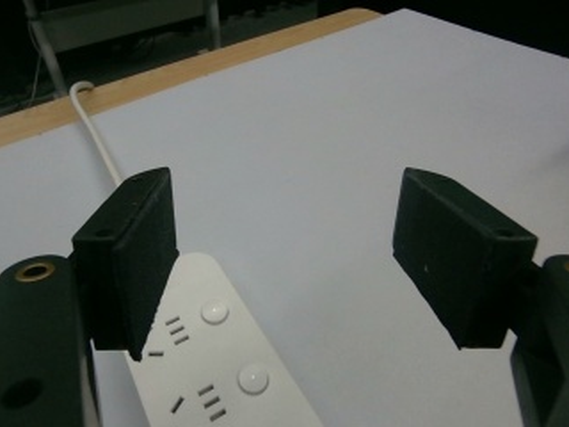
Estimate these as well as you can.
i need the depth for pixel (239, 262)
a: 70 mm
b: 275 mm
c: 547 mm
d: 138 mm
b

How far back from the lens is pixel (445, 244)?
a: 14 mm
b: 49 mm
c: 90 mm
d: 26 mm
c

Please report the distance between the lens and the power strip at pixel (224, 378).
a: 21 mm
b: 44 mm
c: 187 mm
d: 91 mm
c

